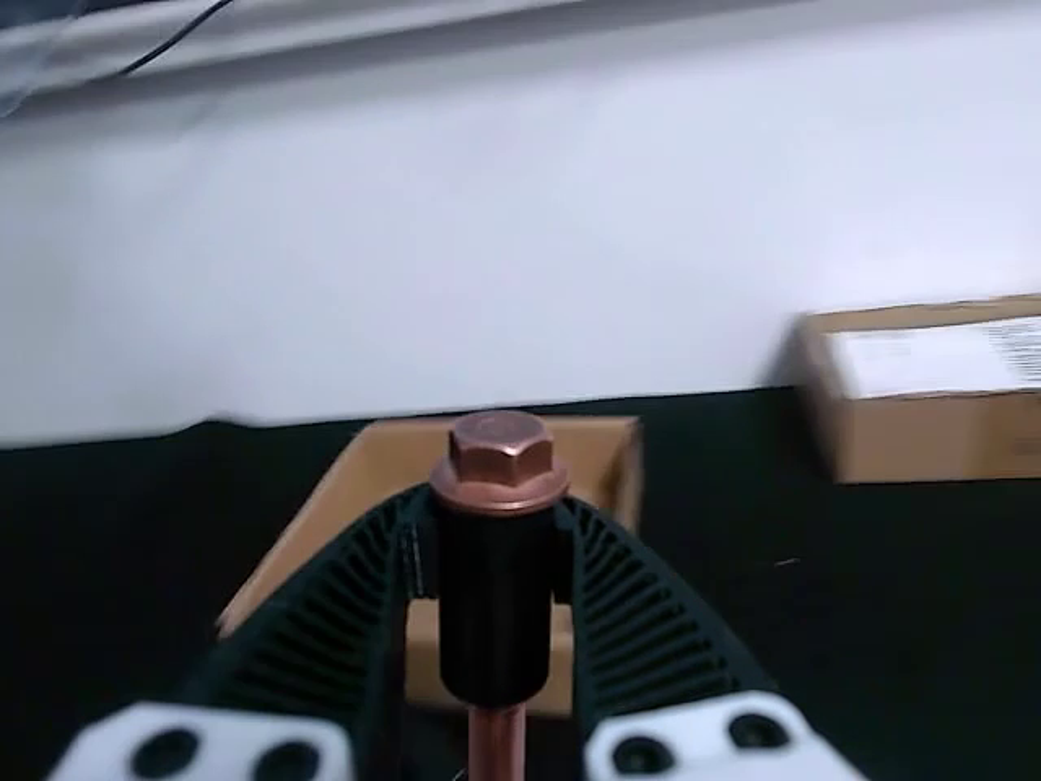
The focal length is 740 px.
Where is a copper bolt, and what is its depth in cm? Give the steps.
Position in the image: (500, 471)
Edge pixels: (499, 410), (499, 514)
Size in pixels = 514 − 410 = 104 px
Actual size ≈ 1.7 cm
Distance = focal length × actual size ÷ size in pixels = 740 × 1.7 ÷ 104 = 12.1 cm
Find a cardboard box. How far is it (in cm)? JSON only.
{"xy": [923, 391], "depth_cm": 35.3}
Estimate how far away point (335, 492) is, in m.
0.386
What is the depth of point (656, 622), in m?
0.095
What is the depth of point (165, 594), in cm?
39.4
